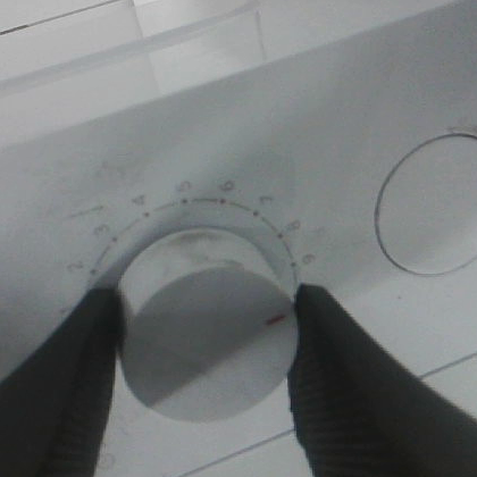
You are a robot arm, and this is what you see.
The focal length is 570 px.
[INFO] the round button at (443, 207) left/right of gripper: Right
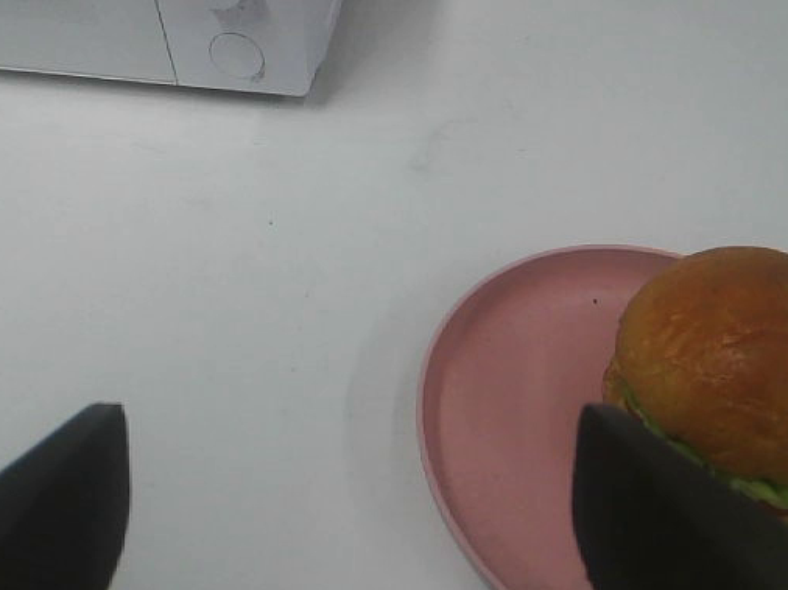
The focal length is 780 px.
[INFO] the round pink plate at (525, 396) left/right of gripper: Right
